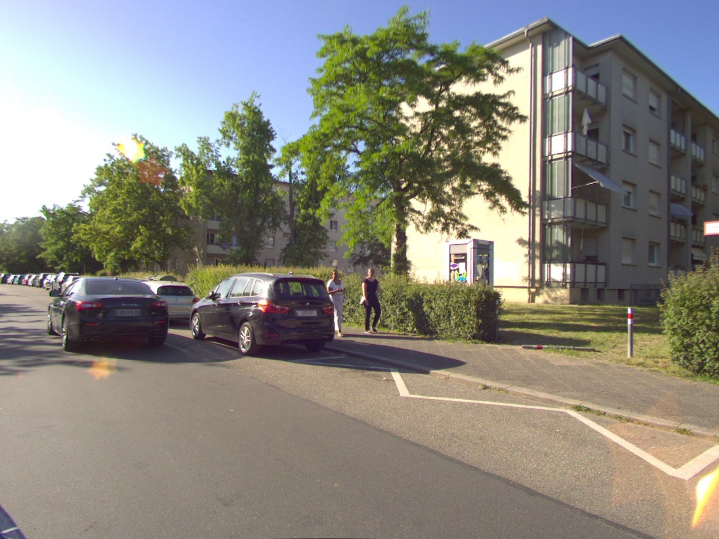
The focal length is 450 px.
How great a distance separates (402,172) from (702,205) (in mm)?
26525

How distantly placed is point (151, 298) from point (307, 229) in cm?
3290

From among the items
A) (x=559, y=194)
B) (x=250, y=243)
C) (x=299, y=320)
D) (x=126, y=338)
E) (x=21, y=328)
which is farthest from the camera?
(x=250, y=243)

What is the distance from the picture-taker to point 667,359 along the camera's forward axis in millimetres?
8422

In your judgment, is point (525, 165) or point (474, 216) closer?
point (525, 165)

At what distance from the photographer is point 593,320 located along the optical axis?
13954mm

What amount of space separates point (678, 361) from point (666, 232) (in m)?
21.6

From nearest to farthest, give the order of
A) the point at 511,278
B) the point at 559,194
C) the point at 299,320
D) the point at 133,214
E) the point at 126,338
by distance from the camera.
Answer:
the point at 126,338, the point at 299,320, the point at 559,194, the point at 511,278, the point at 133,214

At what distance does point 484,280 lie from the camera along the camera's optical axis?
13.2m

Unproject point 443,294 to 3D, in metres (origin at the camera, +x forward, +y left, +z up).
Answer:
(11.08, -2.01, -0.59)

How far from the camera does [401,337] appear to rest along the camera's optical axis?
1121cm

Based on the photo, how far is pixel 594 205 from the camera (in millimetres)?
20390

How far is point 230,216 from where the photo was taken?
42.9 m

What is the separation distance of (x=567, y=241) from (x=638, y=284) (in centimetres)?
381

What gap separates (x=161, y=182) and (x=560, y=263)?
141 feet

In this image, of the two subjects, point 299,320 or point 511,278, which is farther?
point 511,278

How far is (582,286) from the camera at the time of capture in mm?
19606

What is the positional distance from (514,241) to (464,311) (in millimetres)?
11356

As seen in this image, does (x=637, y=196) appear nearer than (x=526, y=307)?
No

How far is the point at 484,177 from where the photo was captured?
1600 centimetres

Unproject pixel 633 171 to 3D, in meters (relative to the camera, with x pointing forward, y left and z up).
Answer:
(23.05, -13.41, 4.70)

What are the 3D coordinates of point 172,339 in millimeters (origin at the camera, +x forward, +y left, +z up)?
(7992, 3424, -1249)

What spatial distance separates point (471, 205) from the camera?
74.0 feet
